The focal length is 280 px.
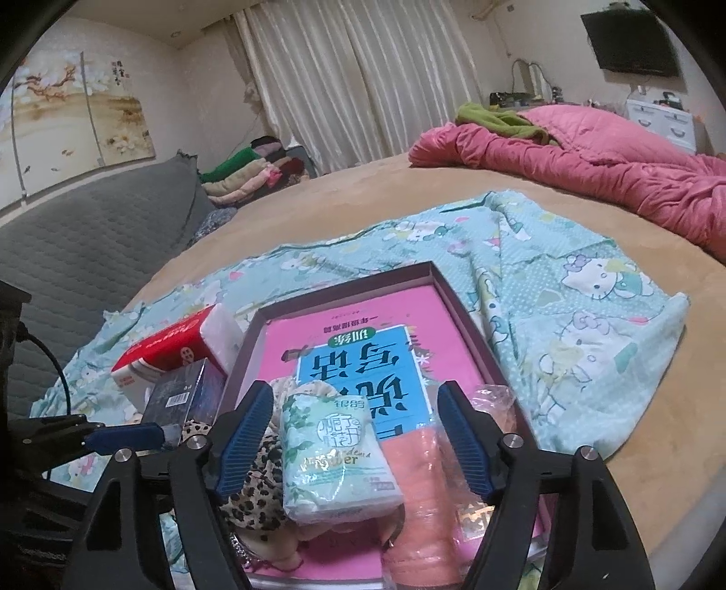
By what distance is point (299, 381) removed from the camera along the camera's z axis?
261 mm

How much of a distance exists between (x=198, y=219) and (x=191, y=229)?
5.27 inches

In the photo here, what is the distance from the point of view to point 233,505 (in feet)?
0.369

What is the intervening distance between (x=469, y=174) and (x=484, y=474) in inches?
34.26

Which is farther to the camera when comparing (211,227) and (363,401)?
(211,227)

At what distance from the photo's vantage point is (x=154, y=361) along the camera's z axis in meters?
0.240

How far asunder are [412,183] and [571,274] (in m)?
0.664

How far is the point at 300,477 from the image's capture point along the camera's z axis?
111 millimetres

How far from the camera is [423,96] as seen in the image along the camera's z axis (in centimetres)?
218.3

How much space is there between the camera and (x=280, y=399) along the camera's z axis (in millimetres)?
203

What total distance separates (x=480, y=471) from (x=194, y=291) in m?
0.689

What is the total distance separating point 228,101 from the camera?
2023 mm

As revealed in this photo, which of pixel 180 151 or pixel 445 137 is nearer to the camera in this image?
pixel 445 137

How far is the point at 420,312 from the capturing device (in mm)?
290

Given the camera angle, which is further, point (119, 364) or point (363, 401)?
point (119, 364)

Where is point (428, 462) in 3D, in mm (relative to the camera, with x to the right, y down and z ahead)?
(38, 82, 132)

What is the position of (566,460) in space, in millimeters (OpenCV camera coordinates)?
(66, 47, 60)
